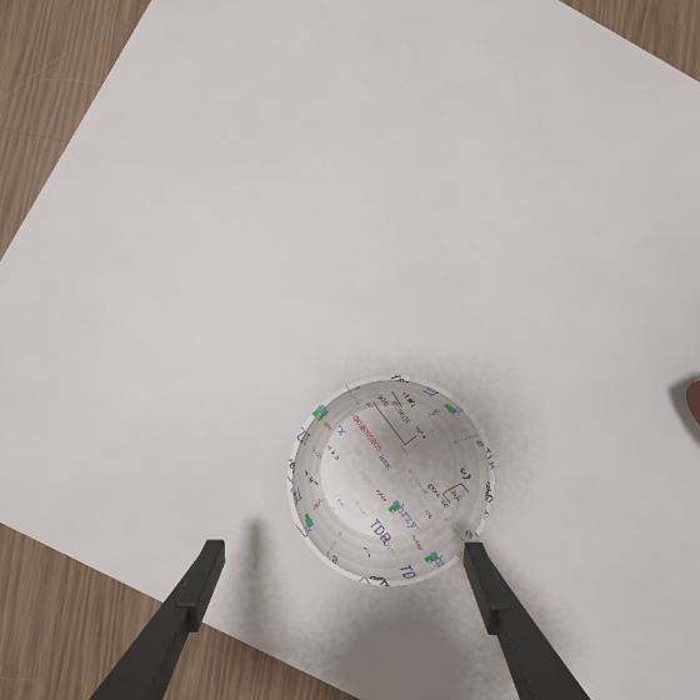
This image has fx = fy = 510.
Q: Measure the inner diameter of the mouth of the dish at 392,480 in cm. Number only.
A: 7.7
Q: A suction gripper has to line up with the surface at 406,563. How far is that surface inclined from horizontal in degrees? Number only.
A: 58
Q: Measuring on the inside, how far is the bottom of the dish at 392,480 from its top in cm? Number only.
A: 1.7
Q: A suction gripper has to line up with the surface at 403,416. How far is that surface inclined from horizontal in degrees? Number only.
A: 0
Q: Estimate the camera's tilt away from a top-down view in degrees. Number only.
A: 4
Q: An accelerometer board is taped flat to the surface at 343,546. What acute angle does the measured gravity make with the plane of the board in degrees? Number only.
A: 36
